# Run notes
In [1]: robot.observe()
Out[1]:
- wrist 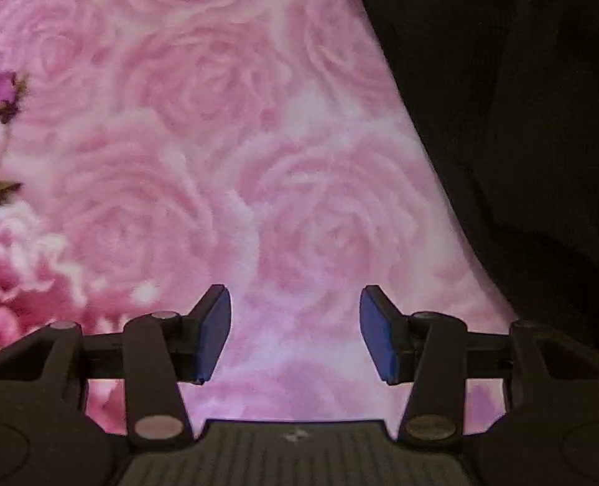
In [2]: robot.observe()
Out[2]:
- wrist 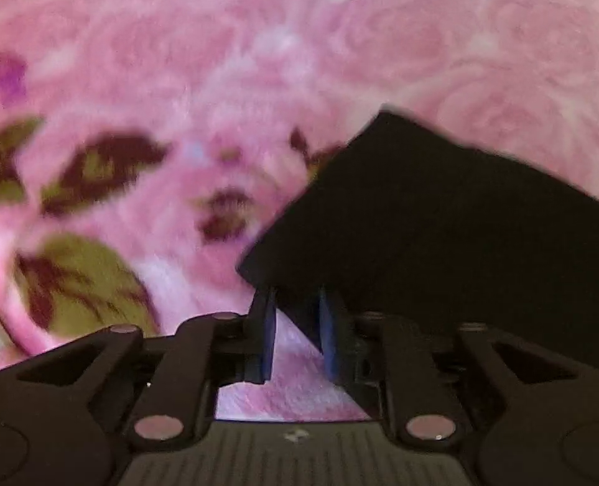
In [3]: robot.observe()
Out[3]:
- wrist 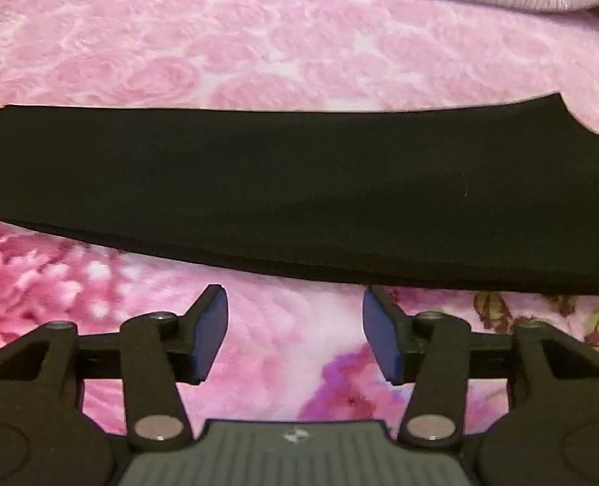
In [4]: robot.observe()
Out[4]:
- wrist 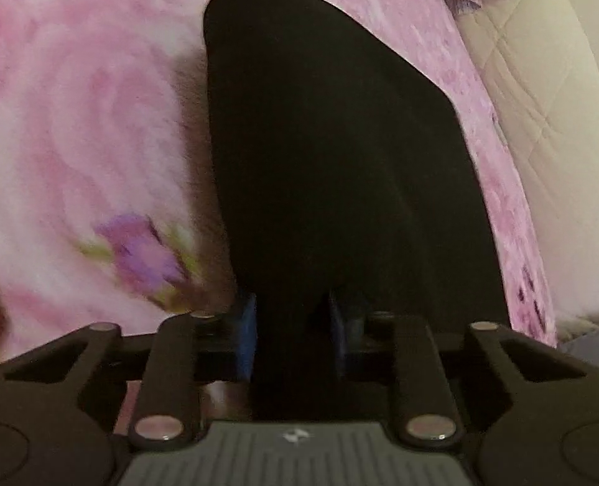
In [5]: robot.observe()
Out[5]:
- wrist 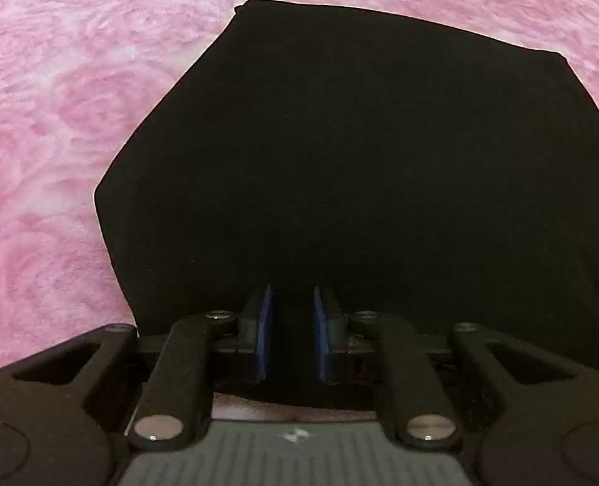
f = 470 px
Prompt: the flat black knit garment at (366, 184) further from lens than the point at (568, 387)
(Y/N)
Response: Y

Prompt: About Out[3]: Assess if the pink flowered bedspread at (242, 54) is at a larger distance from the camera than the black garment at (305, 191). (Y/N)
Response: Y

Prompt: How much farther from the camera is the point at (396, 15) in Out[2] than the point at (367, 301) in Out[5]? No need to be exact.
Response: 4 inches

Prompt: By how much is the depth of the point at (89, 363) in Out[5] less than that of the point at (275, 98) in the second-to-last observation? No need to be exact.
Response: 4 inches

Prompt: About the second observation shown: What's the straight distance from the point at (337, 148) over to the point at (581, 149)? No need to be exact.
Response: 6 inches

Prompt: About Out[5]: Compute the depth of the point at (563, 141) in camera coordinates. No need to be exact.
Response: 8 inches

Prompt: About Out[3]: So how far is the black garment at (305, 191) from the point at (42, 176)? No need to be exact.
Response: 8 inches

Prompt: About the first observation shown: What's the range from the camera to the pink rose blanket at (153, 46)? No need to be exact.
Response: 12 inches

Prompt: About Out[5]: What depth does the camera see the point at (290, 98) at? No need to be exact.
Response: 8 inches

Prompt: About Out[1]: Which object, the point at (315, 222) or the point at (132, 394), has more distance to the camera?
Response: The point at (315, 222)

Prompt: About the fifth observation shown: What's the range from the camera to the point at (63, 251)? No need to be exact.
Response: 8 inches

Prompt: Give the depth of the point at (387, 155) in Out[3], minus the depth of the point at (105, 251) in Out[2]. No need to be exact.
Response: 8 inches

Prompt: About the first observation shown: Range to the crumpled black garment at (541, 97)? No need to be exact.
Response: 10 inches

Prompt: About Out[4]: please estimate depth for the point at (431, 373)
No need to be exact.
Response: 3 inches

